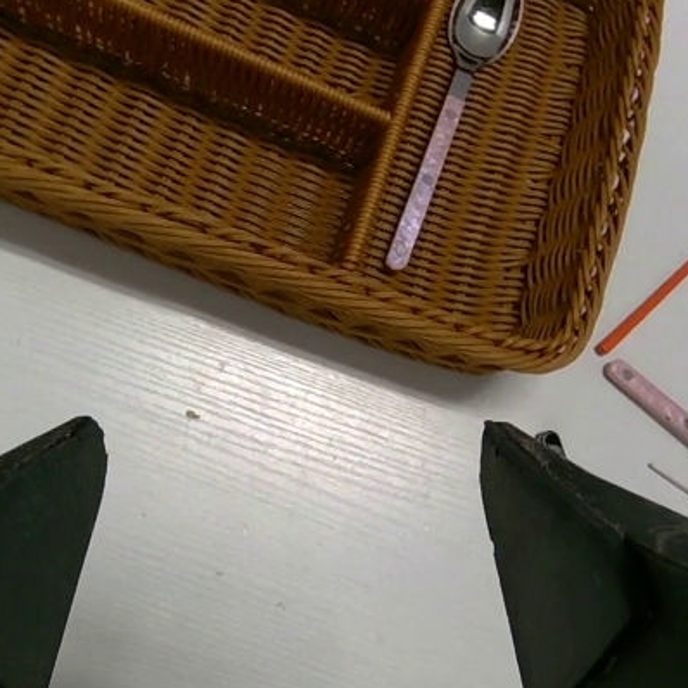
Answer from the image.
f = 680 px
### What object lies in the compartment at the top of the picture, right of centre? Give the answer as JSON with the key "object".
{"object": "spoon"}

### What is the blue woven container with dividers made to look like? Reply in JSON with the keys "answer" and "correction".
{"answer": "wicker", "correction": "The woven container is brown, not blue."}

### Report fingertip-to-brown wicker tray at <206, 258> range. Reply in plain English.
The Euclidean distance from the gripper fingertips to the brown wicker tray at <206, 258> is 17.9 cm.

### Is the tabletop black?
No, it's white.

